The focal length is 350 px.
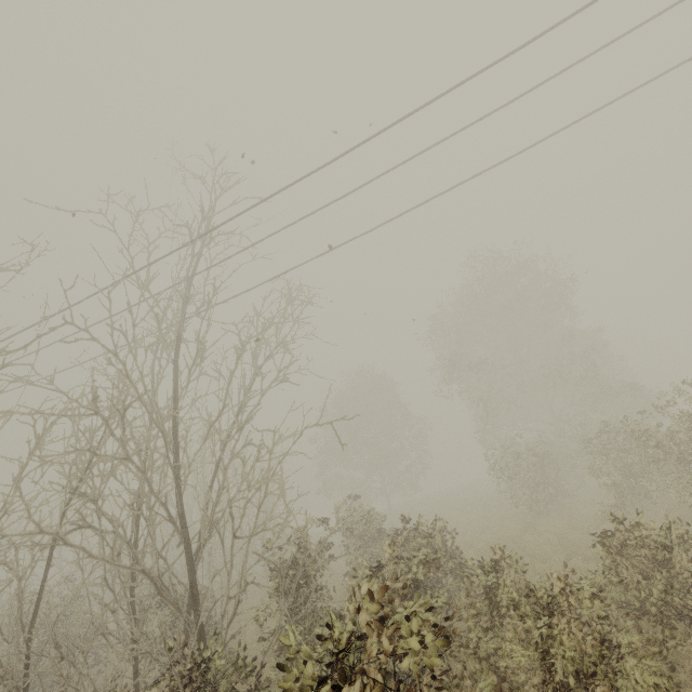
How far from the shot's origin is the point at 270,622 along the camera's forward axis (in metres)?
13.6

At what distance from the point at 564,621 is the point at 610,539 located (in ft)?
10.9

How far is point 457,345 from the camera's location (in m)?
25.5

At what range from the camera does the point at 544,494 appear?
18.4m

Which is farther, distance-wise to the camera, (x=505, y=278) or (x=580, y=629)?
(x=505, y=278)

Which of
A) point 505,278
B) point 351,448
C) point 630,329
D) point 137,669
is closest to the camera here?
point 137,669

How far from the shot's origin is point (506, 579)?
21.1ft

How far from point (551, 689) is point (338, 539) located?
1146 inches

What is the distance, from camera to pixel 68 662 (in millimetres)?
5902

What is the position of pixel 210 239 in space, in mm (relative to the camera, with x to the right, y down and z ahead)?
(-3769, -2958, 9609)

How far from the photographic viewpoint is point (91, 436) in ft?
25.2

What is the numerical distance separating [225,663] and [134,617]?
2934 mm

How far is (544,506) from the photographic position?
17.0 meters

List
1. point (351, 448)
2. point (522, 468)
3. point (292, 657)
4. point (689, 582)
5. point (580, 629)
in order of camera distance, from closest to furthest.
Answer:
point (292, 657)
point (580, 629)
point (689, 582)
point (522, 468)
point (351, 448)

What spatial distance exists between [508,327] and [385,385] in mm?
12754

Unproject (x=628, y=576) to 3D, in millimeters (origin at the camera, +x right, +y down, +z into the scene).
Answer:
(4820, 3935, 5898)

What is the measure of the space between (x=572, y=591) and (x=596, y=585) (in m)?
2.00

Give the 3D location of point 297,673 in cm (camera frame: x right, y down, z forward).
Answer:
(-43, 290, 307)

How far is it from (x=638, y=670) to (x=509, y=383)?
30122 mm

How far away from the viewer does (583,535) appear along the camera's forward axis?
12.6 meters

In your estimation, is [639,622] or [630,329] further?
[630,329]

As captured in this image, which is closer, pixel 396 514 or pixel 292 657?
pixel 292 657

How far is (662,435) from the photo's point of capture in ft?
37.2
